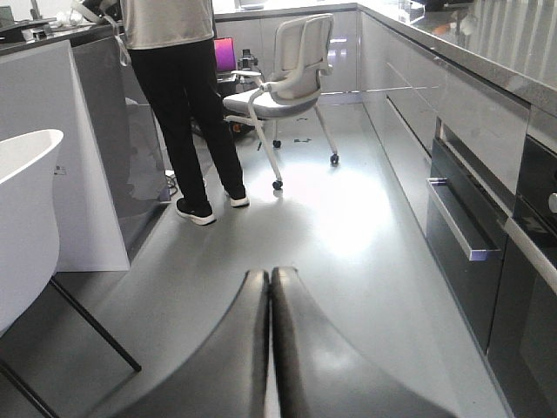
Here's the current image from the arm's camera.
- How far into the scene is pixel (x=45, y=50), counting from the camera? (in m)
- The depth is 1.36 metres.
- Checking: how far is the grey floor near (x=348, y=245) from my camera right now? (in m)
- 1.82 metres.
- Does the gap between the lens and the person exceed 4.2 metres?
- no
